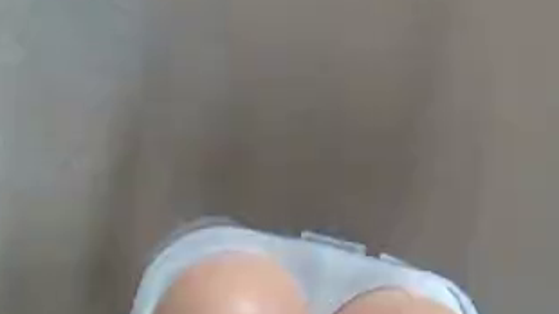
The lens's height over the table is 0.223 m.
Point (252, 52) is 0.000 m above the table.
